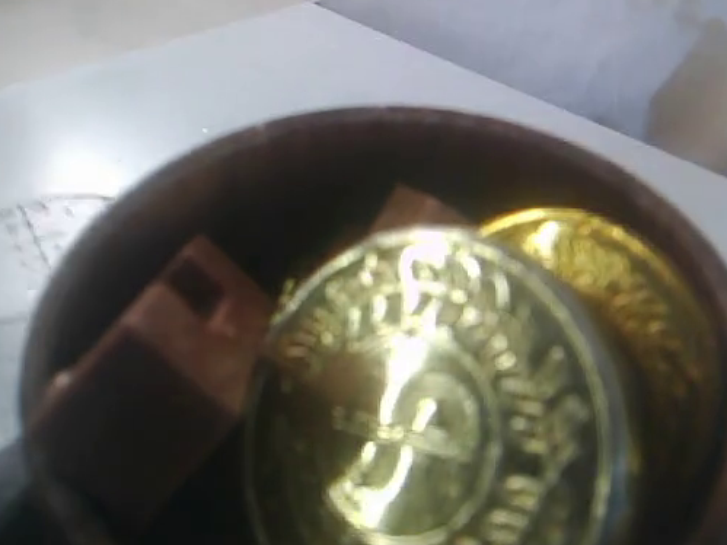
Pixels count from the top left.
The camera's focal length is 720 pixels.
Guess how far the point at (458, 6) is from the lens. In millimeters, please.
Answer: ~814 millimeters
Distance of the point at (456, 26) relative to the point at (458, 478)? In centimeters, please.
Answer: ~82.4 centimeters
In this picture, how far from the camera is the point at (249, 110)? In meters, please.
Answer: ~0.786 meters
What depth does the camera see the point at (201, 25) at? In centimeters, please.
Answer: ~106.3 centimeters
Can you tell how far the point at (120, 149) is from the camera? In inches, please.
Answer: ~28.9 inches
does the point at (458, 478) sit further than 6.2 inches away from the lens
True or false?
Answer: false
